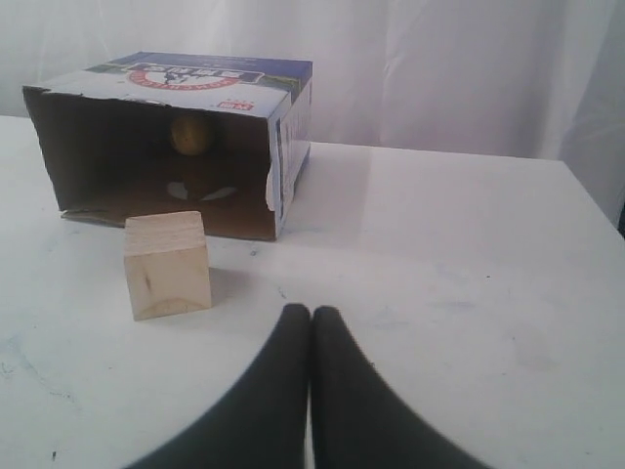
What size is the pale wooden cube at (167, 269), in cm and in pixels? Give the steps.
Actual size ≈ 8.2 cm
Endpoints: (159, 215), (174, 314)
Apparent size = √((174 - 159)² + (314 - 215)²) = 100 px
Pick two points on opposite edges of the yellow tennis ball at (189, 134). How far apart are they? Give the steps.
Actual size ≈ 5.5 cm
Endpoints: (171, 134), (214, 134)
Apparent size = 214 - 171 = 43 px
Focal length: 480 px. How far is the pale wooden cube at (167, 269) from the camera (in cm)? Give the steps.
Distance = focal length · actual size / apparent size = 480 · 8.2 / 100 = 39.4 cm
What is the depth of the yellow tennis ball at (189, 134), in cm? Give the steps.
Distance = focal length · actual size / apparent size = 480 · 5.5 / 43 = 61.4 cm
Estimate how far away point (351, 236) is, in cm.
50.2
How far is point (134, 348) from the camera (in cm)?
36.0
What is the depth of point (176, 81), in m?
0.516
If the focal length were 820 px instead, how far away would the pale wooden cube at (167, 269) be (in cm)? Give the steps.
Distance = focal length · actual size / apparent size = 820 · 8.2 / 100 = 67.2 cm
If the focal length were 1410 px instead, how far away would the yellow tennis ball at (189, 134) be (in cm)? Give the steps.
Distance = focal length · actual size / apparent size = 1410 · 5.5 / 43 = 180.3 cm
